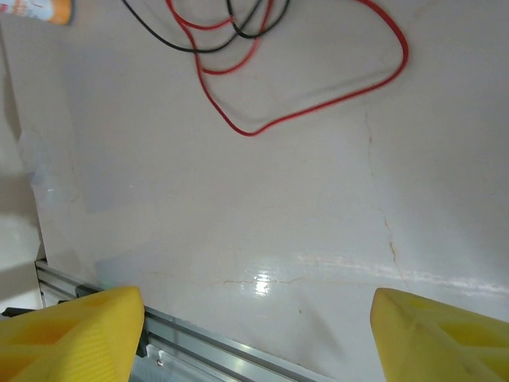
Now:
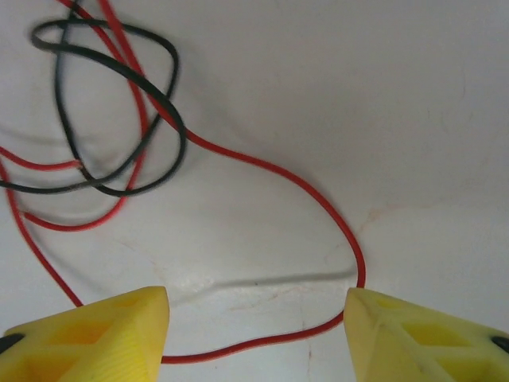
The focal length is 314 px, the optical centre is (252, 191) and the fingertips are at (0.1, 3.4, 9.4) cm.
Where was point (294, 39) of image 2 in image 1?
out of view
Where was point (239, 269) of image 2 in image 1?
[322, 79]
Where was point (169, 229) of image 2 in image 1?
[281, 58]
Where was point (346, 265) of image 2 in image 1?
[396, 59]
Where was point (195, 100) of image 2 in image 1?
out of view
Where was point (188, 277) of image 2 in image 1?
[290, 92]
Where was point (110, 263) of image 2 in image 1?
[245, 93]
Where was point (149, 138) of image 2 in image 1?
out of view
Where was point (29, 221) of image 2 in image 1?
[204, 73]
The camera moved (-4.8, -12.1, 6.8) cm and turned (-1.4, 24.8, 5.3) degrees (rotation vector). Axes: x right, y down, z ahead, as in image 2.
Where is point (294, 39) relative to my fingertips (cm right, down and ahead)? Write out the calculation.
In image 1: out of view, so can't triangulate
Estimated depth ≈ 12.1 cm
Right of the camera = (x - centre x) × depth / focal length = (294 - 252) × 12.1 / 314 = 1.6 cm
Down from the camera = (y - centre y) × depth / focal length = (39 - 191) × 12.1 / 314 = -5.9 cm
Offset = (right, down, depth) - fingertips = (1.6, -5.9, 12.1) - (0.1, 3.4, 9.4) = (1.5, -9.3, 2.7) cm
Between the fingers? no
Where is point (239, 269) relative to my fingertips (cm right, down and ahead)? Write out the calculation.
In image 1: (322, 79)
Lens distortion: small
Corrected for the turn = (322, 79) rotated by (1.4, -24.8, -5.3) degrees = (173, 70)
Parallax in y = 70 - 269 = -199 px
Pixels from centre = 70 - 191 = -121 px
Depth = (focal length × move down - pixels from centre × move ahead) / parallax = (314 × (-12.1) - (-121) × 6.8) / (-199) = (-3799.4 - (-822.8)) / (-199) = -2976.6 / (-199) = 15.0 cm
Right of the camera = (x - centre x) × depth / focal length = (239 - 252) × 15.0 / 314 = -0.6 cm
Down from the camera = (y - centre y) × depth / focal length = (269 - 191) × 15.0 / 314 = 3.7 cm
Offset = (right, down, depth) - fingertips = (-0.6, 3.7, 15.0) - (0.1, 3.4, 9.4) = (-0.7, 0.3, 5.6) cm
Between the fingers? no
